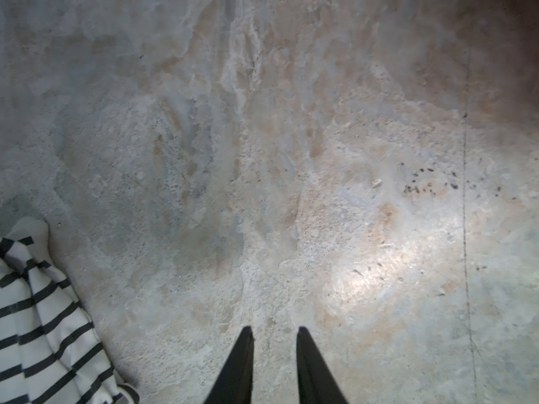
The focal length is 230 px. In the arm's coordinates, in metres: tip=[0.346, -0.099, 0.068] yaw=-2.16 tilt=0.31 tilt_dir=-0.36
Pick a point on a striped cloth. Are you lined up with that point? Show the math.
Striped cloth: at (30, 355)
Going straight down, the gripper lands at: (282, 268)
Gap right in the image ≈ -0.162 m
Gap up in the image ≈ -0.048 m
Image right, in the arm's axes = (cos(yaw), sin(yaw)) = (cos(-2.16), sin(-2.16)) = (-0.556, -0.831)
Image up, in the arm's axes = (-sin(yaw), cos(yaw)) = (0.831, -0.556)
Move = gap right × image right + gap up × image up = -0.162 × (-0.556, -0.831) + (-0.048) × (0.831, -0.556) = (0.050, 0.161) m
New position = tip + move = (0.346, -0.099) + (0.050, 0.161) = (0.396, 0.062) m
Length of the move = √(0.050² + 0.161²) = 0.169 m
Lined up (within 0.02 m)? 0.169 ≥ 0.02, so no
